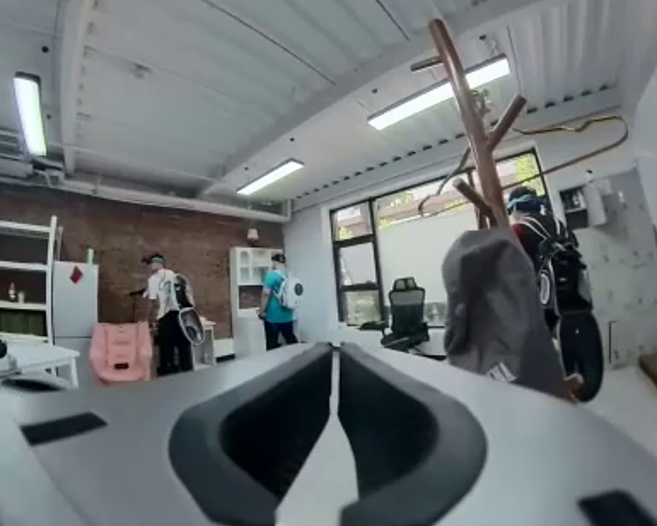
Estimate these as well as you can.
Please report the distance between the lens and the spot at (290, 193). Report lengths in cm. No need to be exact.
491 cm
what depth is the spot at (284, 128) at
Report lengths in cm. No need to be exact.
236 cm
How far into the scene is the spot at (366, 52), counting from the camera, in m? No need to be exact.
1.58 m
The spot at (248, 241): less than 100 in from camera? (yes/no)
No
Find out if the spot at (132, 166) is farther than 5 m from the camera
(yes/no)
No
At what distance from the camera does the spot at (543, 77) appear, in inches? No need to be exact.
67 in
